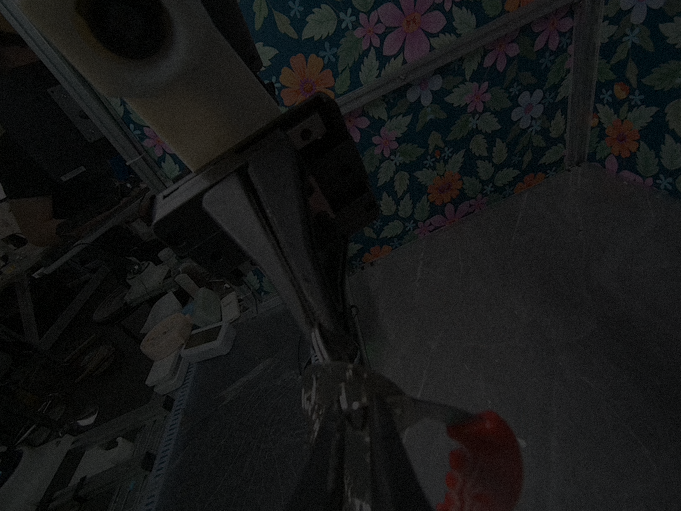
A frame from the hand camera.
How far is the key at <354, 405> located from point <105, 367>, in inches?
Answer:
Somewhere around 120.3 inches.
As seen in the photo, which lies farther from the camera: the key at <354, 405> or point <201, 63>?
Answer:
Point <201, 63> is deeper.
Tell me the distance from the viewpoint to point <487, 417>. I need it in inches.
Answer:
It's roughly 3.9 inches from the lens.
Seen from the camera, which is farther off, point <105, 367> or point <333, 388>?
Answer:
Probably point <105, 367>.
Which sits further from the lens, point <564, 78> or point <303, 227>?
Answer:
Point <564, 78> is farther.
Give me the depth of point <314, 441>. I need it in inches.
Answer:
2.9 inches.
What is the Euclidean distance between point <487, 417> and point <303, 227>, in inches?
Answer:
Straight line: 3.6 inches.
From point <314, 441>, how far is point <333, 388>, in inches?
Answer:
Best guess: 0.7 inches.
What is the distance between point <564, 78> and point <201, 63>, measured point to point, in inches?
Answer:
Best guess: 35.8 inches.
